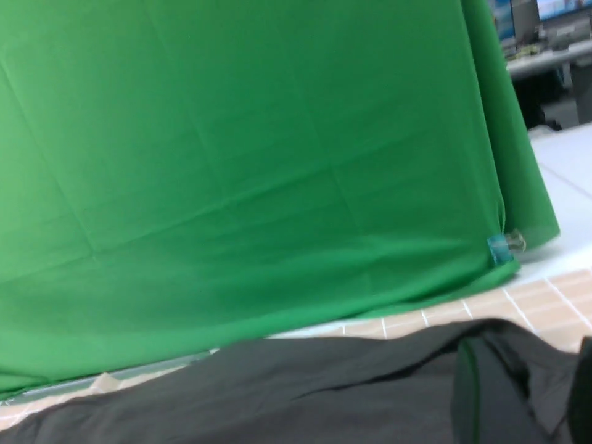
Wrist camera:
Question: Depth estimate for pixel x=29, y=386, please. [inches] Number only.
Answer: 20

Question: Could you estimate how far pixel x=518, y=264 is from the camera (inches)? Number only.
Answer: 15

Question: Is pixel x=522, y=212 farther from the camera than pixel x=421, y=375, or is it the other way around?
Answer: pixel x=522, y=212

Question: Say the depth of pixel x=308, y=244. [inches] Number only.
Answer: 16

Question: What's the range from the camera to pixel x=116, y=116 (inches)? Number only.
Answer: 16

